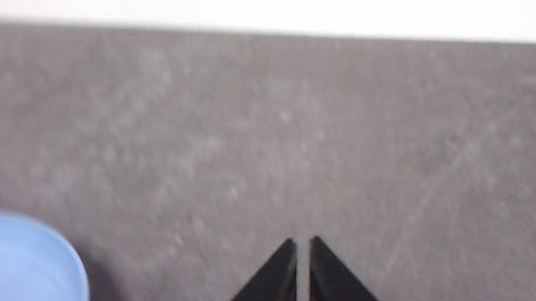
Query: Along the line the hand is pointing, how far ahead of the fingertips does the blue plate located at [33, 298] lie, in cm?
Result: 11.2 cm.
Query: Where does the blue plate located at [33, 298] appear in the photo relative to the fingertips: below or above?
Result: Below.
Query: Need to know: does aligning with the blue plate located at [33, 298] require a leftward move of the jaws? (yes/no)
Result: Yes.
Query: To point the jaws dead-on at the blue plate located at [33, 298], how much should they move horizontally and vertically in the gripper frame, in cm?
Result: Left 16.0 cm, down 10.9 cm.
